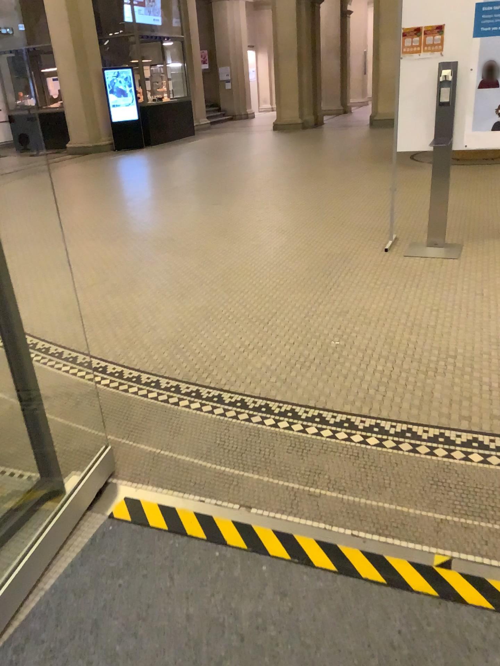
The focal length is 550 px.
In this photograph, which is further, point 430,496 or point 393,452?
point 393,452

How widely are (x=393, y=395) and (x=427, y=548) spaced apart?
888mm

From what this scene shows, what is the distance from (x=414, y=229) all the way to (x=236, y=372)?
277cm

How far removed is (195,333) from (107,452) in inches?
48.8

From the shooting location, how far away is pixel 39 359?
3.11 m

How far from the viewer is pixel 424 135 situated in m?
4.15

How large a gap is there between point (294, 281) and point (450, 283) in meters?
1.05

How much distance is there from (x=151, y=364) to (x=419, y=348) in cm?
140

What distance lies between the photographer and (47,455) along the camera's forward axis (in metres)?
2.04

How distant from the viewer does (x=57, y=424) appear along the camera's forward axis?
247 centimetres

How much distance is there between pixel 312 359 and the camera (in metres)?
2.83

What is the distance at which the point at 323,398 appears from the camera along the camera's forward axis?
8.18 ft

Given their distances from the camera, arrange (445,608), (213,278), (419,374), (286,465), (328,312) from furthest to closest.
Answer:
(213,278)
(328,312)
(419,374)
(286,465)
(445,608)

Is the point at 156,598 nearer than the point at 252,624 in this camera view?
No

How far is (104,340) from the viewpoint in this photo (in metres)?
3.23

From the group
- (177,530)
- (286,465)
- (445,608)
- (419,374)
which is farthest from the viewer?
(419,374)

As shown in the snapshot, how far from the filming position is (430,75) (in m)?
4.00

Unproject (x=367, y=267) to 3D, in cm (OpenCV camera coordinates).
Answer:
(88, -43, 409)

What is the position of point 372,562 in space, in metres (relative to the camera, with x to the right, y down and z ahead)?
(0.37, 0.70, 1.63)

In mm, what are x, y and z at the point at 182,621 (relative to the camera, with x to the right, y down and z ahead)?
(-181, 807, 1503)

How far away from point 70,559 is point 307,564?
736 mm

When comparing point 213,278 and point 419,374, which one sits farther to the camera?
point 213,278

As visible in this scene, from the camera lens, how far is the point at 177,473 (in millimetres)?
2078
